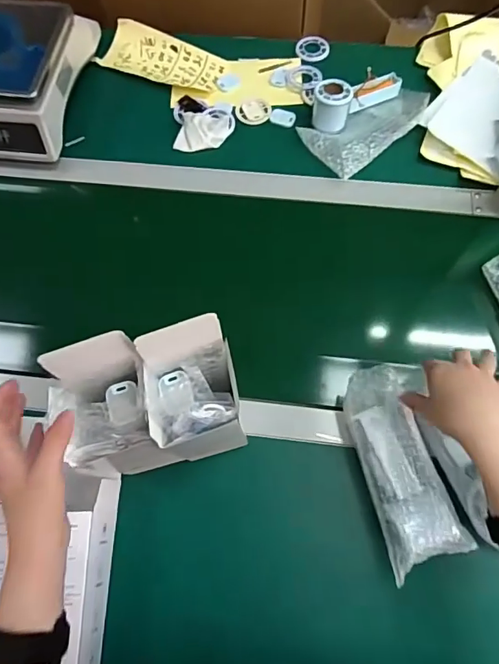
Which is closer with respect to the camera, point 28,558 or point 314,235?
point 28,558

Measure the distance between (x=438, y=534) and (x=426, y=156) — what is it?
51.5 centimetres

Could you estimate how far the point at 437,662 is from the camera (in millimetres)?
484

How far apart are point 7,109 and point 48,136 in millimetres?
60

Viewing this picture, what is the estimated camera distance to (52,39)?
2.155 ft

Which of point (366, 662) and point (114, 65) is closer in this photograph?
point (366, 662)

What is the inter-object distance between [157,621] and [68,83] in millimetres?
735

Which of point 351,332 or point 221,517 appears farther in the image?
point 351,332

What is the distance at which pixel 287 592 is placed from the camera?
0.545 m

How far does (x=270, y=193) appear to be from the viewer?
2.441 ft

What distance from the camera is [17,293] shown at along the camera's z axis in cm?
104.8

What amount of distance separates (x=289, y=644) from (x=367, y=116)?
0.718m

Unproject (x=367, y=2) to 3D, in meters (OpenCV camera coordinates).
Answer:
(0.312, -0.874, 1.207)

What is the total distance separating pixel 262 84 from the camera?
764 mm

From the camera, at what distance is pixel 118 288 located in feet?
2.565

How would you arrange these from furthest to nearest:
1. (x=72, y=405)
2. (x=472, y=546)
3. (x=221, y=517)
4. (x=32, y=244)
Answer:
(x=32, y=244), (x=221, y=517), (x=472, y=546), (x=72, y=405)

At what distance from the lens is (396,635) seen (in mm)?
504

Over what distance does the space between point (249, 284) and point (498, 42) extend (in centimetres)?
55.8

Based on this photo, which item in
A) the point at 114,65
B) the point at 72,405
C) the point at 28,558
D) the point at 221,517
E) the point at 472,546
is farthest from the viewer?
the point at 114,65

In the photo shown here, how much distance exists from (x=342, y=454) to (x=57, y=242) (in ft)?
2.774

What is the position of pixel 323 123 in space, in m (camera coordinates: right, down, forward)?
(0.115, -0.322, 0.709)

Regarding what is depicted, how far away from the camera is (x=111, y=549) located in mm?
525

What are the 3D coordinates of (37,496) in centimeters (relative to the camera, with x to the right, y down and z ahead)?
(-15.1, 11.7, 33.7)
